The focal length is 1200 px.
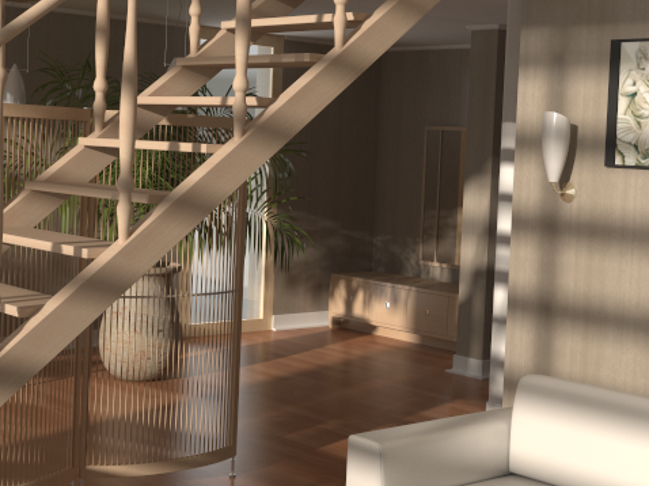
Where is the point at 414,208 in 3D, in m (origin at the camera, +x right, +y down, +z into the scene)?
(0.77, -0.29, 10.19)

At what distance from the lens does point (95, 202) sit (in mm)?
5122

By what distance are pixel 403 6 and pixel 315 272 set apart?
19.3 feet

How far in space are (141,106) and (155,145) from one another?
0.63 m

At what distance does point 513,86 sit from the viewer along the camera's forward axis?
659 centimetres

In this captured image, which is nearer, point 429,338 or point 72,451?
point 72,451

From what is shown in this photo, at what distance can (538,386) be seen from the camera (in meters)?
4.30

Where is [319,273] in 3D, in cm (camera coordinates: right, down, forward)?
(-3, 26, 1025)

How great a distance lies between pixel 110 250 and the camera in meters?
3.83

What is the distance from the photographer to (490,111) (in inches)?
317

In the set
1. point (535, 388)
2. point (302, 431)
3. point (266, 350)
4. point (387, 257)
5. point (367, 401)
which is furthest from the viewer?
point (387, 257)

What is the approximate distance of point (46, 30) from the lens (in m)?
8.49

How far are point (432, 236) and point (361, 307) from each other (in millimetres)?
837

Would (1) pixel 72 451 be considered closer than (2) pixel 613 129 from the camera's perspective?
No

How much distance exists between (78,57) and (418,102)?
115 inches

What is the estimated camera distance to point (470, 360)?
8.24 meters

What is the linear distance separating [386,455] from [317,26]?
68.9 inches

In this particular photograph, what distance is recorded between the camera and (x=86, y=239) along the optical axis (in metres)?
4.14

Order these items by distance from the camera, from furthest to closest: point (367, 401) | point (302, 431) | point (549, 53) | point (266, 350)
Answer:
point (266, 350) → point (367, 401) → point (302, 431) → point (549, 53)

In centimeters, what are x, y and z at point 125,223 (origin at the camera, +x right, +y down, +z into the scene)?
(-61, -6, 382)

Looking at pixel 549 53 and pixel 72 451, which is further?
pixel 72 451

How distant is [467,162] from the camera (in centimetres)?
823

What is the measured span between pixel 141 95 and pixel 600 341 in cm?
207
